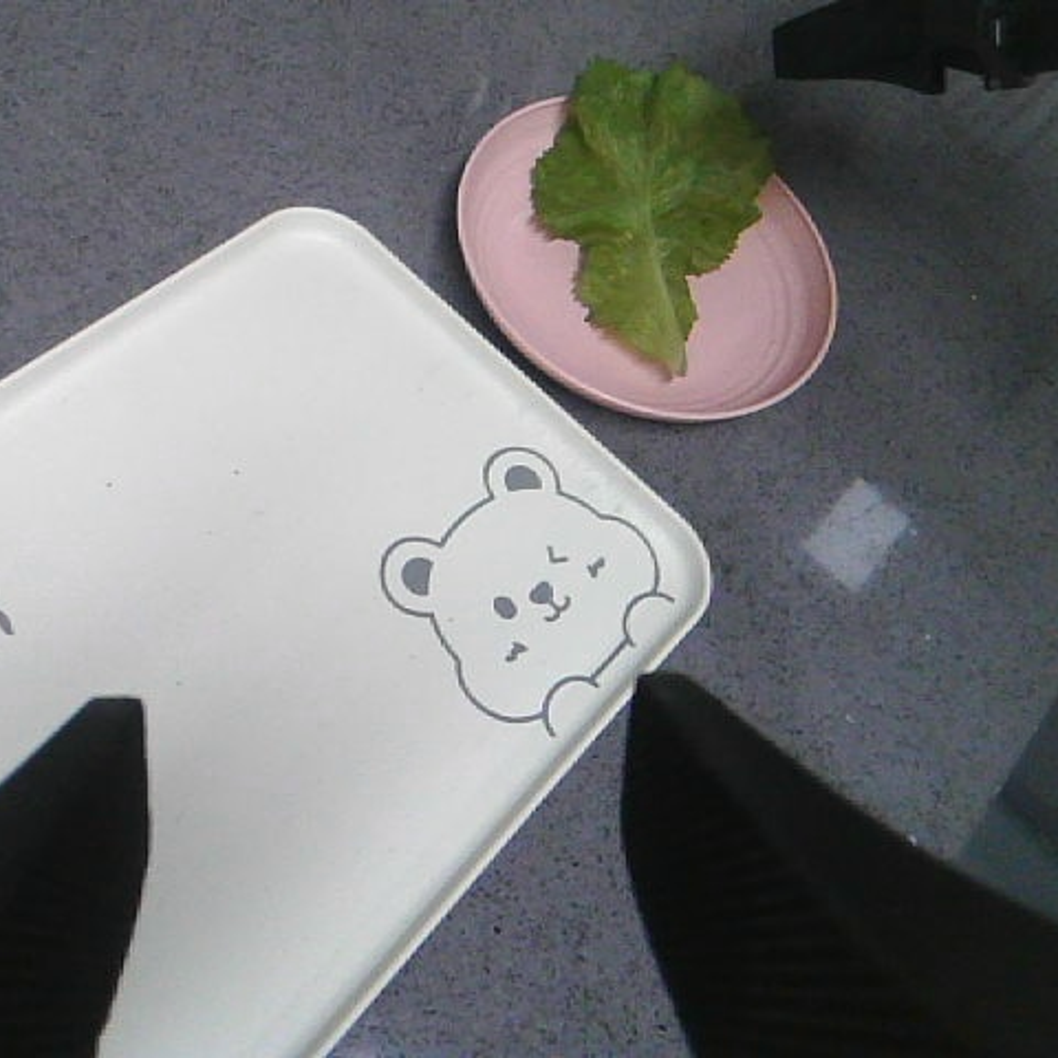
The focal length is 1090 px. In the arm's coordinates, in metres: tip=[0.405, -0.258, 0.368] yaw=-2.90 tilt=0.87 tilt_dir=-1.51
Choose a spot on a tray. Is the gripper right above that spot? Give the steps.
Tray: pixel (276, 508)
Going straight down, the gripper lands at: (177, 946)
Offset right in the image ≈ 0.026 m
Offset up in the image ≈ 0.170 m
Image right, in the arm's axes = (cos(yaw), sin(yaw)) = (cos(-2.90), sin(-2.90)) = (-0.971, -0.239)
Image up, in the arm's axes = (-sin(yaw), cos(yaw)) = (0.239, -0.971)
Move = offset right × image right + offset up × image up = 0.026 × (-0.971, -0.239) + 0.170 × (0.239, -0.971) = (0.015, -0.171) m
Target = tip + move = (0.405, -0.258) + (0.015, -0.171) = (0.420, -0.429) m
Length of the move = √(0.015² + (-0.171)²) = 0.172 m
Lined up (within 0.02 m)? 0.172 ≥ 0.02, so no
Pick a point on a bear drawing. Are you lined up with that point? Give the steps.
Bear drawing: pixel (530, 589)
Going straight down, the gripper lands at: (177, 946)
Offset right in the image ≈ 0.136 m
Offset up in the image ≈ 0.142 m
Image right, in the arm's axes = (cos(yaw), sin(yaw)) = (cos(-2.90), sin(-2.90)) = (-0.971, -0.239)
Image up, in the arm's axes = (-sin(yaw), cos(yaw)) = (0.239, -0.971)
Move = offset right × image right + offset up × image up = 0.136 × (-0.971, -0.239) + 0.142 × (0.239, -0.971) = (-0.098, -0.170) m
Target = tip + move = (0.405, -0.258) + (-0.098, -0.170) = (0.307, -0.428) m
Length of the move = √((-0.098)² + (-0.170)²) = 0.196 m
Lined up (within 0.02 m)? 0.196 ≥ 0.02, so no
